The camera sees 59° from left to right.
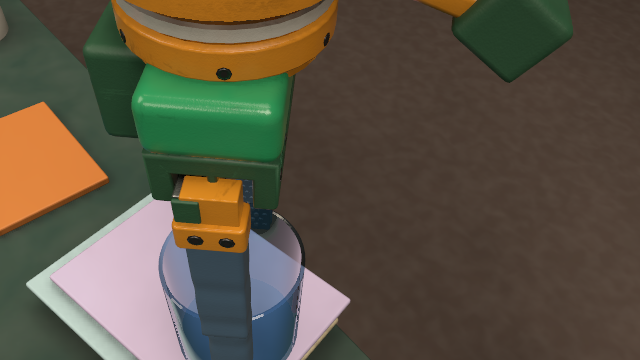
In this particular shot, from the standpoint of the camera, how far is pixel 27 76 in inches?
22.91

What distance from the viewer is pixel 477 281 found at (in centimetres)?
135.8

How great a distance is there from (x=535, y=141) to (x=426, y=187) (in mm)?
424

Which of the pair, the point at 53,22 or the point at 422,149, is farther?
the point at 53,22

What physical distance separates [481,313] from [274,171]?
1244mm

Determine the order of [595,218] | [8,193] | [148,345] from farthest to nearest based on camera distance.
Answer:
1. [595,218]
2. [8,193]
3. [148,345]

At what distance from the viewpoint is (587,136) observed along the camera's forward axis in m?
1.76

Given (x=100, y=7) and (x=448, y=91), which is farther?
(x=100, y=7)

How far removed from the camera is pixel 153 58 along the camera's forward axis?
0.479 ft

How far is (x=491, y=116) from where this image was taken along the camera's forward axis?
1791 mm

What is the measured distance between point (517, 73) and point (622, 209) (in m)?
1.61

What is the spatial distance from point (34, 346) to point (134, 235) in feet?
0.32

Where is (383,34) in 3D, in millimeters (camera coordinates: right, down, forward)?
(235, -538, 2073)

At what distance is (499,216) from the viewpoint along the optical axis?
150.5 centimetres

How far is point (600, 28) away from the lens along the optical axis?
220.9cm

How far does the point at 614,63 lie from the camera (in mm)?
2047

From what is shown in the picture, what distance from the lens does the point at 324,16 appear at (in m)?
0.15

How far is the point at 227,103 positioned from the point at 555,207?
1.55 metres

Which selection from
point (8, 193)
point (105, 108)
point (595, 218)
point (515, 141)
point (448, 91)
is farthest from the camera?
point (448, 91)

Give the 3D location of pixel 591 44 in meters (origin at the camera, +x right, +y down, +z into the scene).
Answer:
(1.028, -0.513, 2.124)

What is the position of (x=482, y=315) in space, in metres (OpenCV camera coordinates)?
(0.375, 0.313, 1.295)

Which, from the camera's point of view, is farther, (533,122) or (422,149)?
(533,122)

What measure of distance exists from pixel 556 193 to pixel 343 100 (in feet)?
2.27
